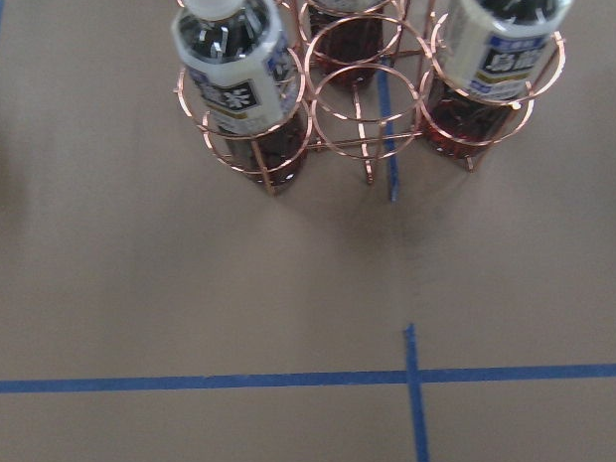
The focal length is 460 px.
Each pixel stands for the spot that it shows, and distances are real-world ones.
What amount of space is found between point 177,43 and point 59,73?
286 millimetres

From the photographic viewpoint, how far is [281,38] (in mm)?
253

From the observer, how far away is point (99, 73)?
1.520 ft

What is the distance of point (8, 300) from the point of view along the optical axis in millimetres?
405

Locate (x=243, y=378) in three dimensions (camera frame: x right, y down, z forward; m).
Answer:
(-0.052, 0.118, 0.372)

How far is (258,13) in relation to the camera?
0.798ft

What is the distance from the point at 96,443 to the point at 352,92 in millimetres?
371

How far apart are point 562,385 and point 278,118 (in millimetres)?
292

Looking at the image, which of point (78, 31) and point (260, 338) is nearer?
point (260, 338)

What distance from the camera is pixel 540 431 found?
1.128 ft

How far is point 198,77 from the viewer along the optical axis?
10.12 inches

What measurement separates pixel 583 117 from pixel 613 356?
20.7 cm

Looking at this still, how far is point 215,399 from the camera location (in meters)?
0.369

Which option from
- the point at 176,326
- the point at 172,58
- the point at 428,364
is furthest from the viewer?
the point at 172,58

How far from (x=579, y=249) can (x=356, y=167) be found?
0.198 m

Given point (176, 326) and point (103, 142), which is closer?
point (176, 326)

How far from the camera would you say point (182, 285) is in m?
0.397

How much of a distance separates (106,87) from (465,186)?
356mm

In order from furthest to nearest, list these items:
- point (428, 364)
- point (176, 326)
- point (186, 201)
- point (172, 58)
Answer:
1. point (172, 58)
2. point (186, 201)
3. point (176, 326)
4. point (428, 364)

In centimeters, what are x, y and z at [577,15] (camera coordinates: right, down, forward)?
(26.1, -20.8, 44.2)

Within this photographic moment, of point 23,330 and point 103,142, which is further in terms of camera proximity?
point 103,142

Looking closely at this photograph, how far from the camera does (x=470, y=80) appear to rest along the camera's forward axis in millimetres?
300

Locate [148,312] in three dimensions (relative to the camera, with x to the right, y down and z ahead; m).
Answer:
(-0.135, 0.069, 0.392)
